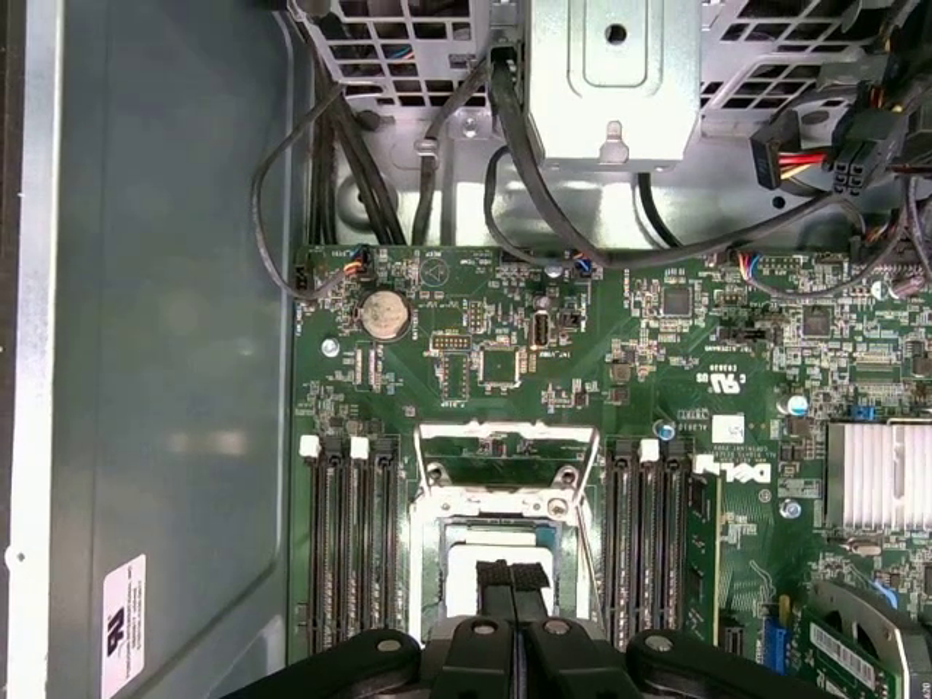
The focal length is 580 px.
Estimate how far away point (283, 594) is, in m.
0.245
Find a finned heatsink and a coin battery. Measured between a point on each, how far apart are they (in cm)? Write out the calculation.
Finned heatsink: pixel (877, 472), depth ≈ 22.8 cm
Coin battery: pixel (386, 312), depth ≈ 24.1 cm
Offset in the image plane ≈ 20.9 cm
Depth offset = 24.1 - 22.8 = 1.3 cm
Total distance = √(offset in the image plane² + depth offset²) = √(20.9² + 1.3²) = 20.9 cm
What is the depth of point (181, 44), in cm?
15.8
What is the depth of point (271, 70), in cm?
22.3
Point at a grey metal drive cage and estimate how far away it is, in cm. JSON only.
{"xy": [612, 74], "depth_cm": 16.2}
